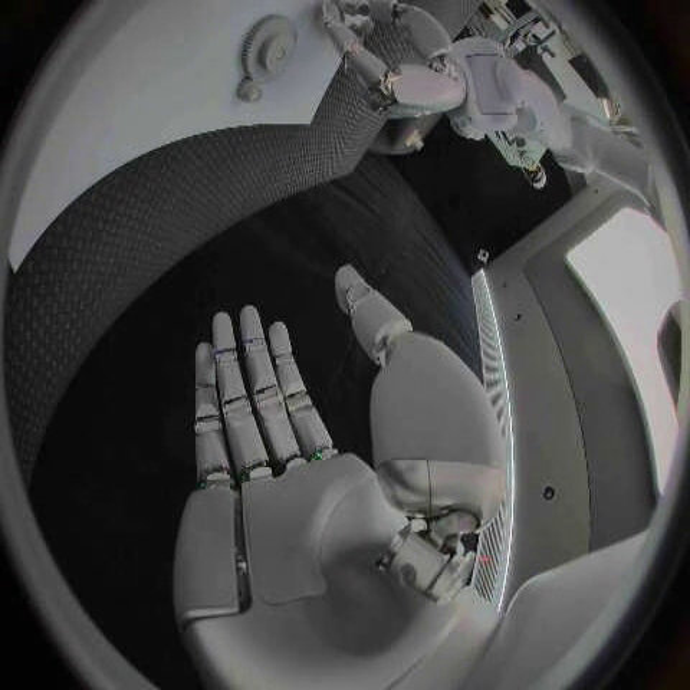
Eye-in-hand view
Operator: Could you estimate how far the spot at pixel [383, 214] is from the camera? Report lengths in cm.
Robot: Close to 145.6cm.
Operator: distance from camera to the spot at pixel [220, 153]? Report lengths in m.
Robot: Roughly 0.144m.
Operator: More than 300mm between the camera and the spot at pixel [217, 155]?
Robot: No.
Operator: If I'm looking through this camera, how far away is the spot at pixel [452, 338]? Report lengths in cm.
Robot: Roughly 155.2cm.
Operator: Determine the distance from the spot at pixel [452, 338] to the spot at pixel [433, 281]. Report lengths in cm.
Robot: Close to 46.6cm.
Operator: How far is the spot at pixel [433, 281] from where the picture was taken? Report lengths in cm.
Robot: Maybe 165.8cm.
